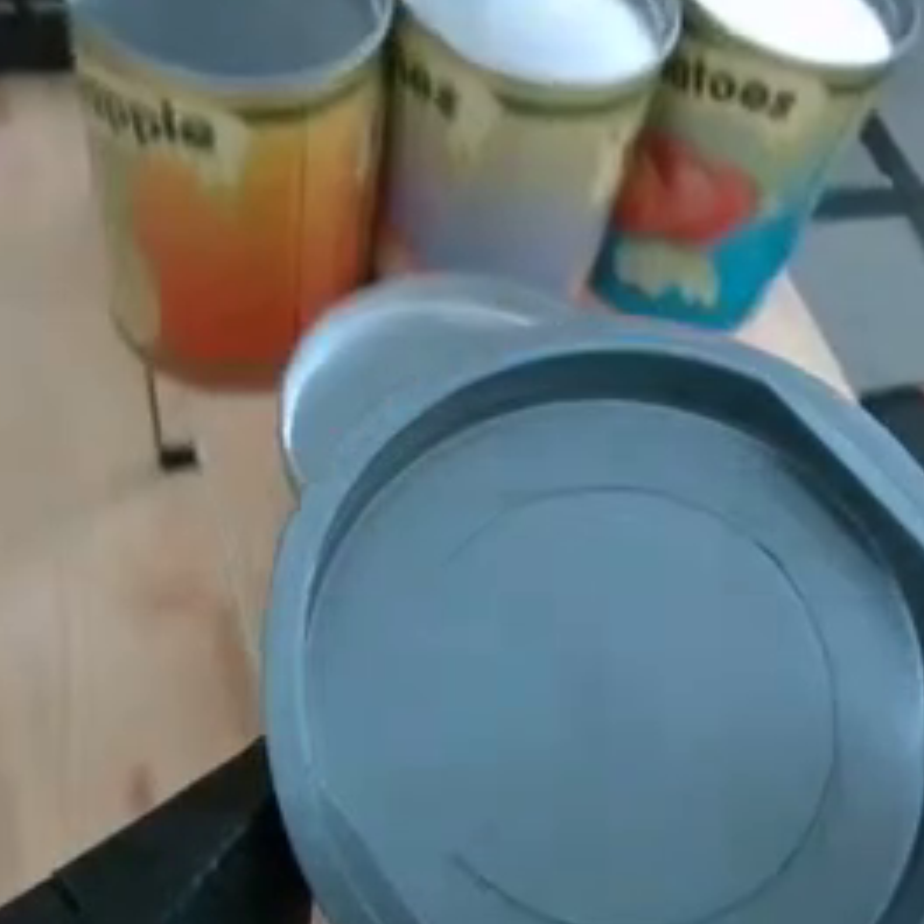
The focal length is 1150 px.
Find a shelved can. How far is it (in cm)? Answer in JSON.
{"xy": [526, 54], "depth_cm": 24.8}
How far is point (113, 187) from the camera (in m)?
0.254
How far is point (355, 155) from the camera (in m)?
0.256
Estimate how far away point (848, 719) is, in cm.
10.1
